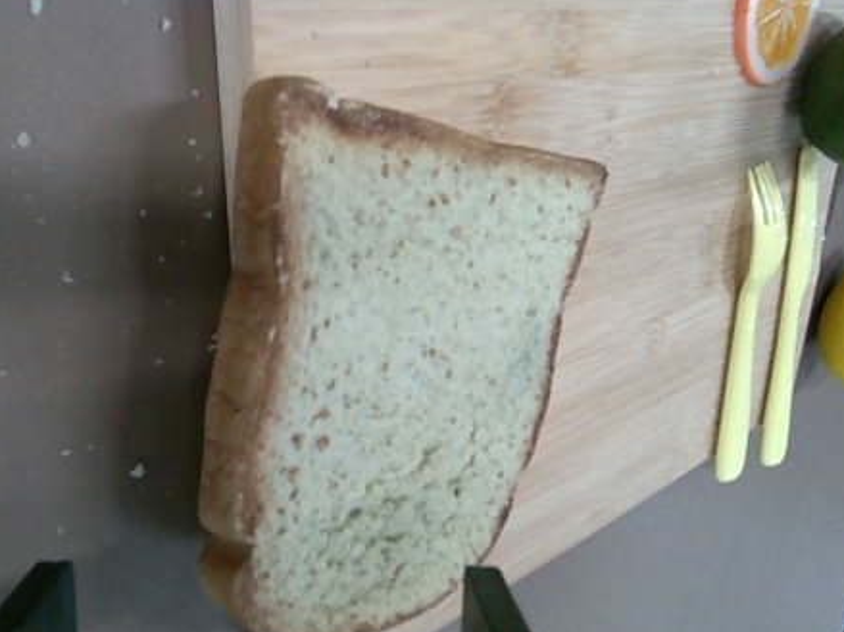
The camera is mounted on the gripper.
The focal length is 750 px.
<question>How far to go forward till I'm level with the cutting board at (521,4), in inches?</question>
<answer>2 inches</answer>
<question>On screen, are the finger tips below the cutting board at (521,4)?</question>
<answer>yes</answer>
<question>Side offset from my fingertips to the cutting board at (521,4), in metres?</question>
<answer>0.07 metres to the right</answer>
